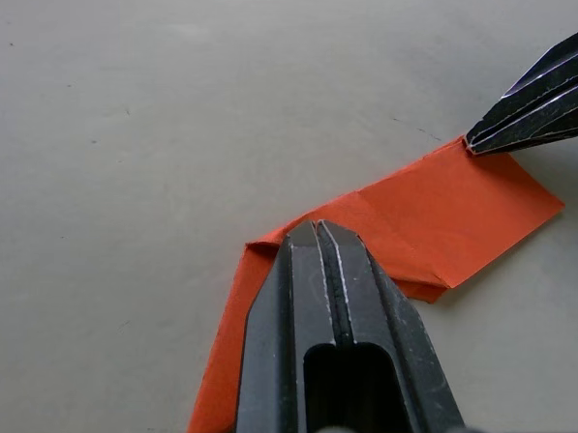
With the surface at <219, 338> set to zero depth, the surface at <545, 295> sits at 1.1in.
Measured from the camera, the farther of the surface at <143, 140> and the surface at <65, 262> is the surface at <143, 140>.
For the surface at <221, 162> versus the surface at <71, 301>, the deeper object is the surface at <221, 162>.
